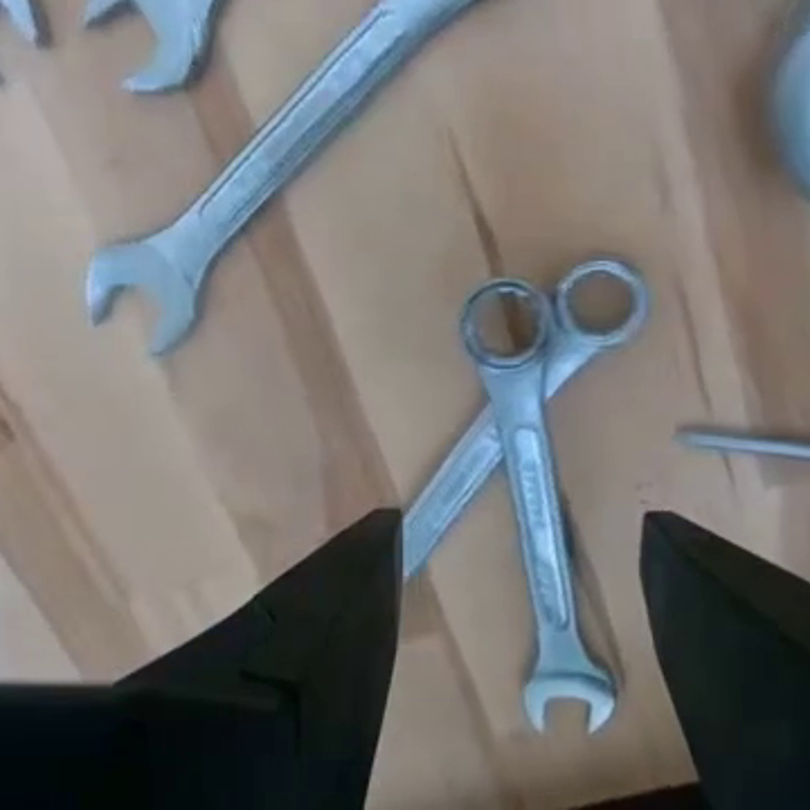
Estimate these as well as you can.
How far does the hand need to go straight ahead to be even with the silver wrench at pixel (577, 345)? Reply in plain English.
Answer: In the pointing direction, the distance still to close between the jaws and the silver wrench at pixel (577, 345) is 67 mm.
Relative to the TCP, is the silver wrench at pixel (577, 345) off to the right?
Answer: yep
